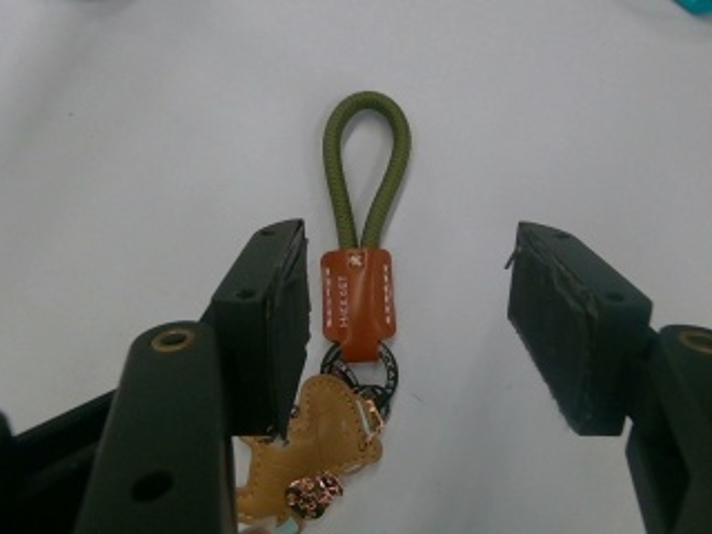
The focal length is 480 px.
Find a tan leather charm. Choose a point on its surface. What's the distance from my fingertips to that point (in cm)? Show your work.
Where the fingertips would meet: at (401, 246), depth ≈ 10.8 cm
Tan leather charm: at (332, 443), depth ≈ 16.1 cm
Ahead = object depth - fingertip depth = 16.1 - 10.8 = 5.3 cm
Right of the fingertips ≈ -2.1 cm
Down from the fingertips ≈ 6.3 cm
Straight-line distance = sqrt(ahead^2 + right^2 + down^2) = sqrt(5.3^2 + (-2.1)^2 + 6.3^2) = 8.5 cm
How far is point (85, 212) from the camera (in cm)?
17.8
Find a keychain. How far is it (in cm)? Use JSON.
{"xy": [292, 488], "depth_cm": 15.9}
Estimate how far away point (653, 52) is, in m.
0.22
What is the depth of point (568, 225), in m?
0.20
